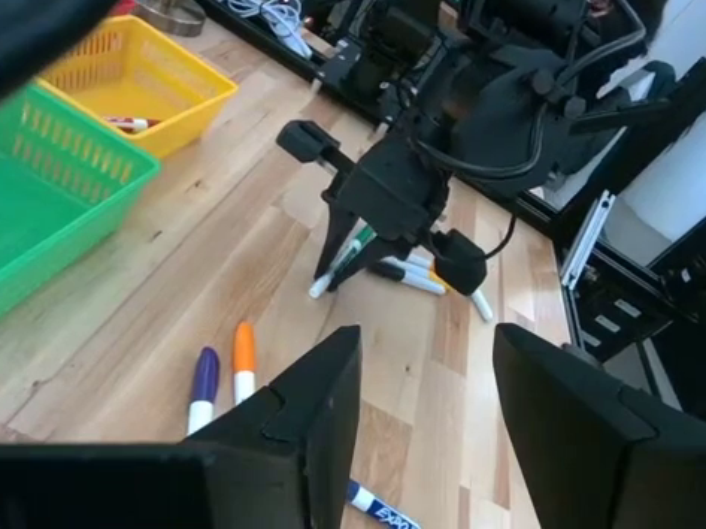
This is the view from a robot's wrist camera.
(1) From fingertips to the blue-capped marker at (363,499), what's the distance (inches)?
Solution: 8 inches.
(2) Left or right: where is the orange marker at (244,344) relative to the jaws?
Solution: Left.
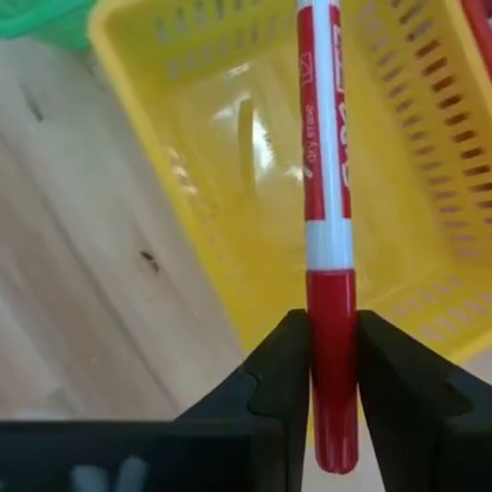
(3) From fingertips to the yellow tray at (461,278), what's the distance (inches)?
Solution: 4 inches.
